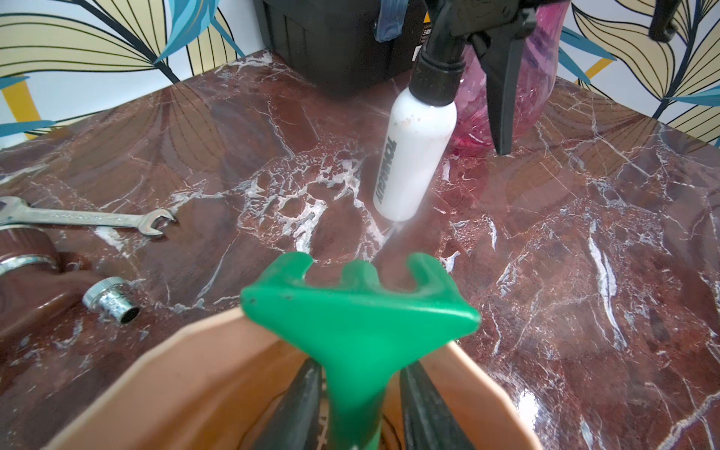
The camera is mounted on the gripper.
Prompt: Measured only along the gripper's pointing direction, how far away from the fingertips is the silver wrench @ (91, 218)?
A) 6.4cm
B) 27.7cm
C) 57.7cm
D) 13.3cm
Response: D

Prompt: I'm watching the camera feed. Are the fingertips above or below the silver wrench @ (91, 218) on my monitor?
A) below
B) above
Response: A

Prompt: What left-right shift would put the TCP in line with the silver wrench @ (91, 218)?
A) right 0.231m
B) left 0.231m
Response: B

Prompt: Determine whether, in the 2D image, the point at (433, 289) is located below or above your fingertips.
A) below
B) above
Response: B

